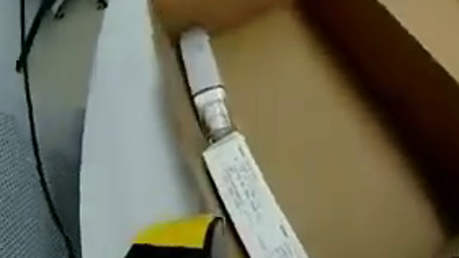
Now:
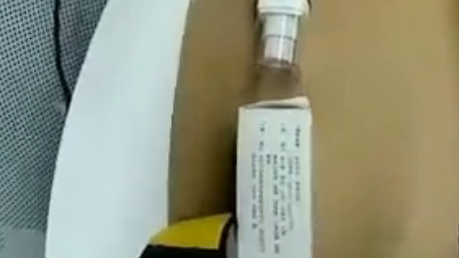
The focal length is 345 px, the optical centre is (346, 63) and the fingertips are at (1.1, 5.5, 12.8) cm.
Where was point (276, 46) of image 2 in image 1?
[217, 121]
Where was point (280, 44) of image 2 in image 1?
[219, 119]
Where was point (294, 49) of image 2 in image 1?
[229, 119]
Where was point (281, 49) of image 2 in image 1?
[221, 122]
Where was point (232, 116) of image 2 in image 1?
[201, 160]
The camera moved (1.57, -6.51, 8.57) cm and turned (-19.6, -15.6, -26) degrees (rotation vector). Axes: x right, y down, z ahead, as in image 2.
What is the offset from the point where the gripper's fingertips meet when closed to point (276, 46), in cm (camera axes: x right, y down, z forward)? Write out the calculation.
Same point in image 1: (217, 121)
Lens distortion: small
Corrected for the turn = (217, 121) rotated by (19.6, 15.6, 26) degrees = (327, -35)
Disparity in y = -35 - 46 = -81 px
Pixels from centre = -35 - 63 = -98 px
Depth = (focal length * move down - pixels from centre * move ahead) / disparity = (345 * (-6.51) - (-98) * 8.57) / (-81) = (-2245.95 - (-839.86)) / (-81) = -1406.09 / (-81) = 17.4 cm
Right of the camera = (x - centre x) * depth / focal length = (276 - 346) * 17.4 / 345 = -3.5 cm
Down from the camera = (y - centre y) * depth / focal length = (46 - 63) * 17.4 / 345 = -0.9 cm
Offset = (right, down, depth) - fingertips = (-3.5, -0.9, 17.4) - (1.1, 5.5, 12.8) = (-4.6, -6.4, 4.6) cm
Would the fingertips close on that exact spot? no
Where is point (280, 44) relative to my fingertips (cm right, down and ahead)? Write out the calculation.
Same point in image 1: (219, 119)
Lens distortion: small
Corrected for the turn = (219, 119) rotated by (19.6, 15.6, 26) degrees = (329, -36)
Disparity in y = -36 - 44 = -80 px
Pixels from centre = -36 - 63 = -99 px
Depth = (focal length * move down - pixels from centre * move ahead) / disparity = (345 * (-6.51) - (-99) * 8.57) / (-80) = (-2245.95 - (-848.43)) / (-80) = -1397.52 / (-80) = 17.5 cm
Right of the camera = (x - centre x) * depth / focal length = (280 - 346) * 17.5 / 345 = -3.3 cm
Down from the camera = (y - centre y) * depth / focal length = (44 - 63) * 17.5 / 345 = -1.0 cm
Offset = (right, down, depth) - fingertips = (-3.3, -1.0, 17.5) - (1.1, 5.5, 12.8) = (-4.4, -6.5, 4.7) cm
Would the fingertips close on that exact spot? no
